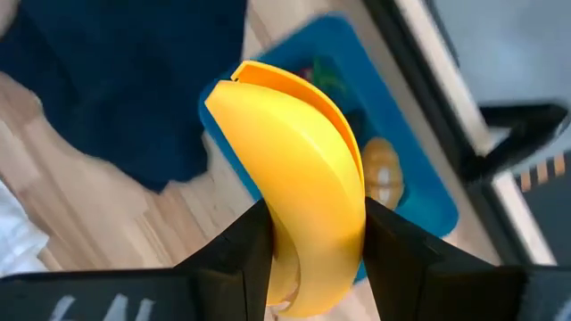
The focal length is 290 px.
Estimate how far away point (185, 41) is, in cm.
25.4
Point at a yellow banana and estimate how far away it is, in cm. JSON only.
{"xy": [282, 123], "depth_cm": 7.1}
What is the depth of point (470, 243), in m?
0.285
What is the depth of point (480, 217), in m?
0.278
